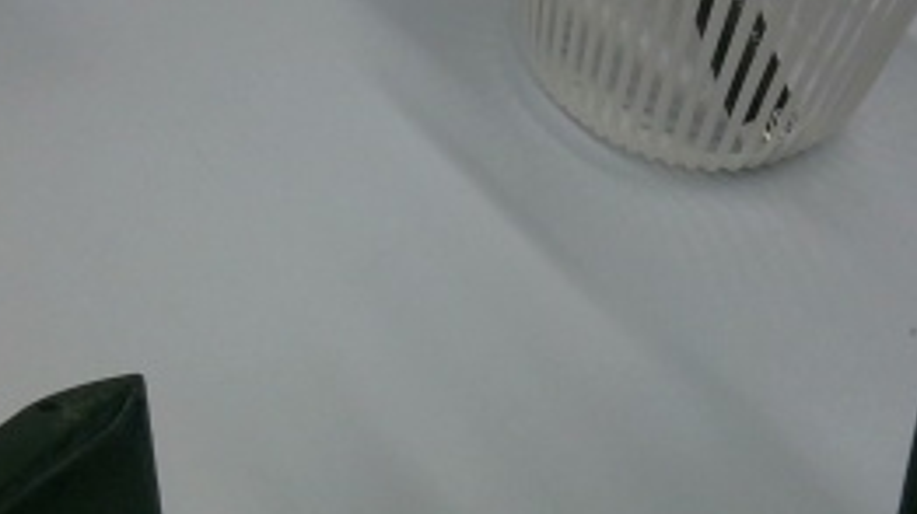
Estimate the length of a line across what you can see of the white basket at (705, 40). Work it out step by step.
Actual size ~ 10.9 cm
Edges: (526, 54), (887, 54)
Size in pixels = 887 - 526 = 361 px
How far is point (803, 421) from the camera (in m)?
0.202
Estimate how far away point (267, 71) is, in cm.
27.8
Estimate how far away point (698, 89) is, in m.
0.215
